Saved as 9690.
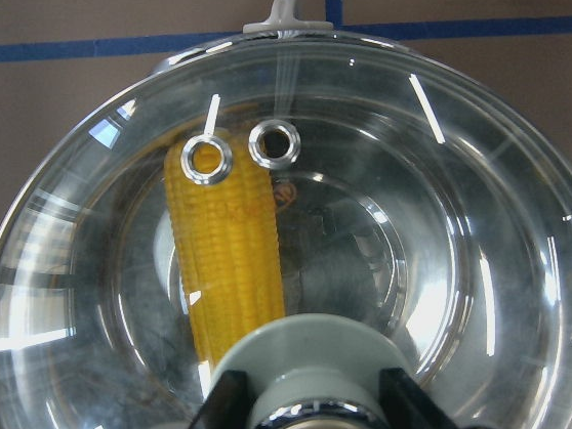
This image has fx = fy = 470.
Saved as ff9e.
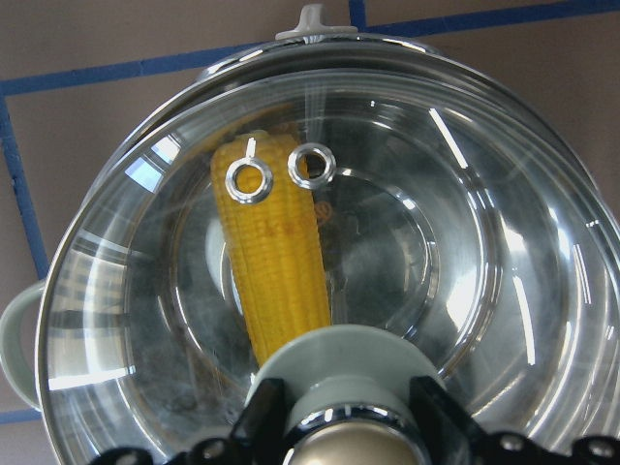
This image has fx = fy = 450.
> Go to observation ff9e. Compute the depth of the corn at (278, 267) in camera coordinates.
21.9 cm
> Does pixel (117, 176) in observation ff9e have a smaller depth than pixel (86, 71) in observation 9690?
yes
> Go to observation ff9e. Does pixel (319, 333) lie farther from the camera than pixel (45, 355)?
no
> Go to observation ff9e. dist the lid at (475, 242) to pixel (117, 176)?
18.4 cm
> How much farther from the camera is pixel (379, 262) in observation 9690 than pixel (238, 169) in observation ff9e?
7.0 cm
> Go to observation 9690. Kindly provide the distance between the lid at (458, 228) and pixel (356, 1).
14.6 cm
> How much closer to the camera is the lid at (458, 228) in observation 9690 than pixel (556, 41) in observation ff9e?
4.7 cm
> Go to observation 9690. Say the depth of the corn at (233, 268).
21.0 cm
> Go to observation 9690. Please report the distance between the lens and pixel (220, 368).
13.9 cm
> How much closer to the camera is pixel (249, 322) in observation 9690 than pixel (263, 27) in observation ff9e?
6.7 cm
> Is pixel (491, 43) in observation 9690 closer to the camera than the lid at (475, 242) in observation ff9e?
no
